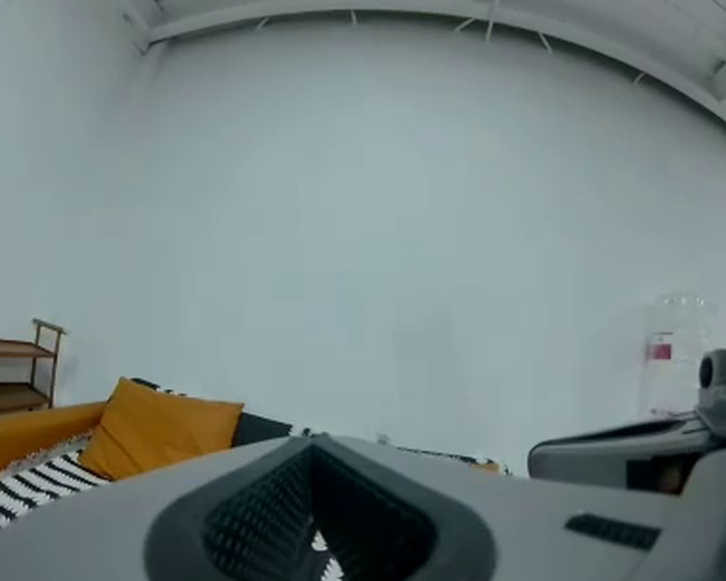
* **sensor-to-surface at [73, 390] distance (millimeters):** 852
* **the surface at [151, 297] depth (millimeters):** 946
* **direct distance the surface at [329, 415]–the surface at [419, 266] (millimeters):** 578
